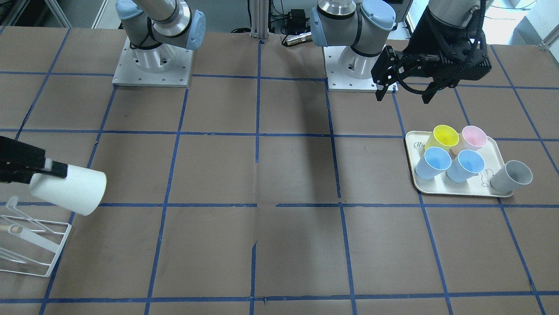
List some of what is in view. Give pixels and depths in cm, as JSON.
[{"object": "cream plastic tray", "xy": [416, 141], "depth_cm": 98.1}, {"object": "grey cup", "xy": [513, 173], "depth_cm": 88.5}, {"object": "white wire cup rack", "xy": [11, 203], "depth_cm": 65.6}, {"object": "yellow cup", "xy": [443, 136], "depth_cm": 93.7}, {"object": "blue cup near tray corner", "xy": [434, 159], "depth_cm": 90.5}, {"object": "pink cup", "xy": [471, 138], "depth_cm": 94.4}]
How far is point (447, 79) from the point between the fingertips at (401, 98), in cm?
8.1
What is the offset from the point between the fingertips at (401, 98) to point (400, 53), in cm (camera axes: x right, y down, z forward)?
-3.7, -5.3, -8.9
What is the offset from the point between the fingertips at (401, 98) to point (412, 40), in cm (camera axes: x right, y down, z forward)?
-2.6, -6.7, -10.9
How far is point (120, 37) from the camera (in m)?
1.15
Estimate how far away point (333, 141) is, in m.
0.97
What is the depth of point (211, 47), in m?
1.16
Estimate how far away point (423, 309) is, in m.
0.74
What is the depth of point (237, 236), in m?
0.81
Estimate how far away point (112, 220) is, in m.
0.81
